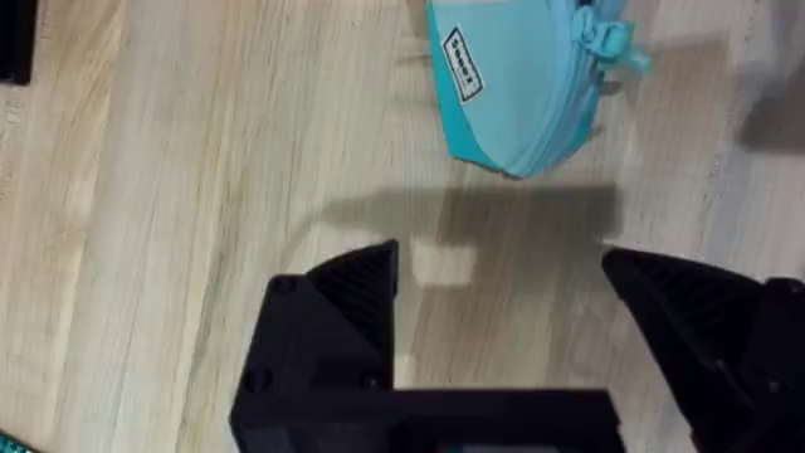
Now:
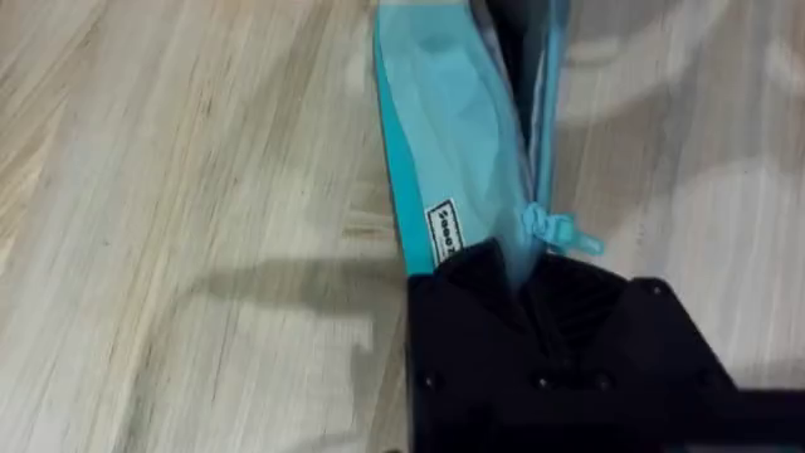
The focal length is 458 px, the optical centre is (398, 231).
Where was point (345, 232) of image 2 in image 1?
[397, 61]
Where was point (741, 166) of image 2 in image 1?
out of view
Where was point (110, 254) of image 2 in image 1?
[186, 103]
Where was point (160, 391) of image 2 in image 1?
[241, 223]
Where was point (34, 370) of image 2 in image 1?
[141, 208]
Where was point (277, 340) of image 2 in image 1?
[338, 173]
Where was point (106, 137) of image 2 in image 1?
out of view
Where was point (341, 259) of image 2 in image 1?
[394, 90]
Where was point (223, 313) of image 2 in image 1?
[287, 151]
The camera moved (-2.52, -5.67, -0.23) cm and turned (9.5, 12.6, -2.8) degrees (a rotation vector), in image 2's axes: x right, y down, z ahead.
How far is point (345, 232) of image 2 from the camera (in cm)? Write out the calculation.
Same point in image 1: (397, 61)
Lens distortion: small
Corrected for the turn = (397, 61) rotated by (-9.5, -12.6, 2.8) degrees = (303, 138)
Shift in y = 138 - 232 = -94 px
Pixels from centre = 138 - 231 = -93 px
Depth = (focal length * move down - pixels from centre * move ahead) / shift = (458 * (-5.67) - (-93) * (-0.23)) / (-94) = (-2596.86 - 21.39) / (-94) = -2618.25 / (-94) = 27.9 cm
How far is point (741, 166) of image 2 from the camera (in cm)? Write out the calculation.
Same point in image 1: out of view, so can't triangulate
Estimated depth ~ 30.5 cm
